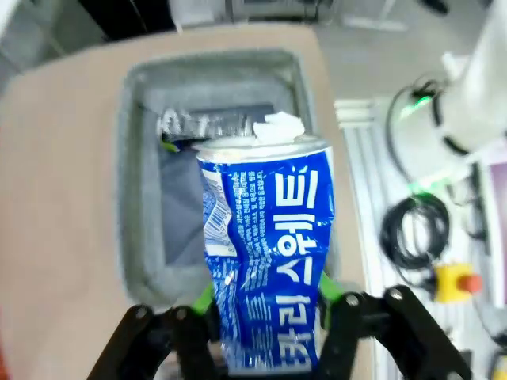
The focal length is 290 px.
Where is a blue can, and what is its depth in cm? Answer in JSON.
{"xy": [268, 201], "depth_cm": 10.1}
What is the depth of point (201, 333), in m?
0.095
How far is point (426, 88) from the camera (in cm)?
52.0
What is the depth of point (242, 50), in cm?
32.2
